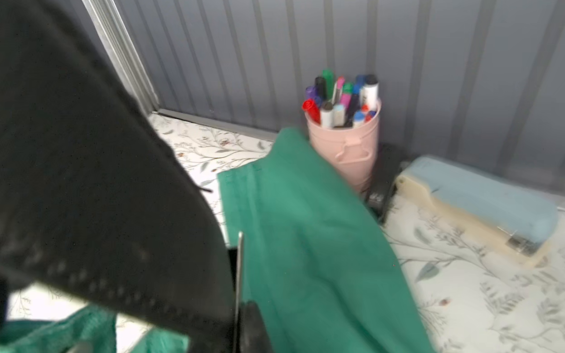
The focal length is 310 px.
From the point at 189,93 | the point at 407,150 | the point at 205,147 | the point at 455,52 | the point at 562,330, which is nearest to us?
the point at 562,330

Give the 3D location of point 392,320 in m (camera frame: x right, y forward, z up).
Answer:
(0.102, 0.330, -0.127)

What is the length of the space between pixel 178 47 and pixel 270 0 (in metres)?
0.247

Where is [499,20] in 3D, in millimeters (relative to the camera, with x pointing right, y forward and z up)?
(223, 347, 155)

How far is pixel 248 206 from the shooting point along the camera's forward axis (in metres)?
0.464

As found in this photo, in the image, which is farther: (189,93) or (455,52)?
(189,93)

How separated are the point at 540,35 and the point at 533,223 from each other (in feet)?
0.578

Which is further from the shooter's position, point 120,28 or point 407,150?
point 120,28

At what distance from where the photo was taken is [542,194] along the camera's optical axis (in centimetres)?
44.3

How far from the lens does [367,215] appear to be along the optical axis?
38.9cm

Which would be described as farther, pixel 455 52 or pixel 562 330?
pixel 455 52

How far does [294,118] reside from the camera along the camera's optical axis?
571 millimetres

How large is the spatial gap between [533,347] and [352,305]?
0.153m

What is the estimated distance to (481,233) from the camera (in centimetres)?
39.1

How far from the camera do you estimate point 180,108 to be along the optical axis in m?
0.716

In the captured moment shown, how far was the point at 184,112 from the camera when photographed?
72.0 cm

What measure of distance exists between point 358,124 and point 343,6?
0.149 m

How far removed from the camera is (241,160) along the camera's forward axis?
0.547 meters

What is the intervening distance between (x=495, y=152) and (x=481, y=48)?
14.0 centimetres

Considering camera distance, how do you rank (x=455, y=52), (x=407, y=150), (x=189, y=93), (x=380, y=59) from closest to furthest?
(x=455, y=52) < (x=380, y=59) < (x=407, y=150) < (x=189, y=93)

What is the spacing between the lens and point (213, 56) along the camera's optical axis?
1.825ft

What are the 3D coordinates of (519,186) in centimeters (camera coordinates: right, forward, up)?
(30.9, 46.7, -0.8)

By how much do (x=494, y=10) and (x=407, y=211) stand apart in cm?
23.1
